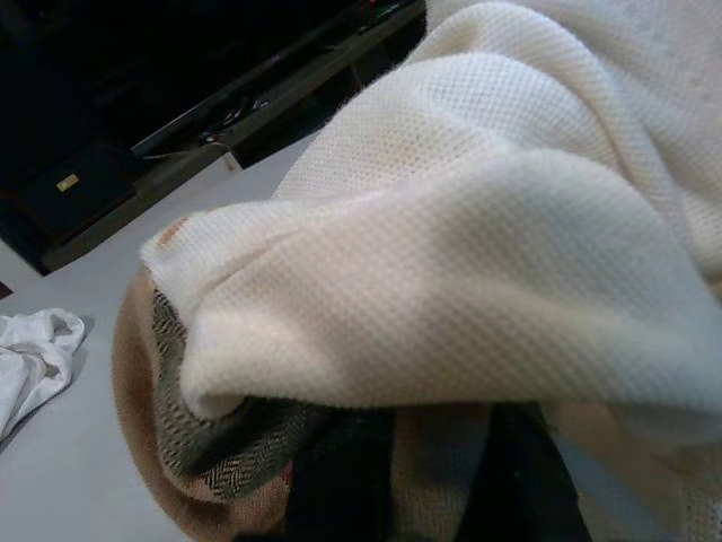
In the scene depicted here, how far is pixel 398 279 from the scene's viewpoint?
52 mm

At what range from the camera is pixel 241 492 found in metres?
0.067

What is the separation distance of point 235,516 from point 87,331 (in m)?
0.465

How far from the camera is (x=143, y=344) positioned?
0.074m

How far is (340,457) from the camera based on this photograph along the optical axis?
0.061 metres

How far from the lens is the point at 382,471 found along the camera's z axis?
60 mm

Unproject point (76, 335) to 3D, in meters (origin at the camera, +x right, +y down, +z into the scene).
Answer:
(-0.286, 0.062, 0.455)

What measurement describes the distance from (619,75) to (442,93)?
1.11 inches

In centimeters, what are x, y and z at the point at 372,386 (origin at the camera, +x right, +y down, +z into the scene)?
(0.1, 1.3, 5.3)

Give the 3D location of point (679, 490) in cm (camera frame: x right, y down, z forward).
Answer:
(6.1, 4.2, 9.0)

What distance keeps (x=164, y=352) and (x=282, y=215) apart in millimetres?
30

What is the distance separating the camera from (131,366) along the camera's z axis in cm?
7.7

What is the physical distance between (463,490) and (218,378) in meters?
0.036

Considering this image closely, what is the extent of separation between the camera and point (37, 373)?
40.0 centimetres

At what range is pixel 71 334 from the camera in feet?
1.500

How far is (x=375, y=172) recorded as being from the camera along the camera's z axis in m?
0.063

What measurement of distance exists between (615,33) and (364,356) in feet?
0.197

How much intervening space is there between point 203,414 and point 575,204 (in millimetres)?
53
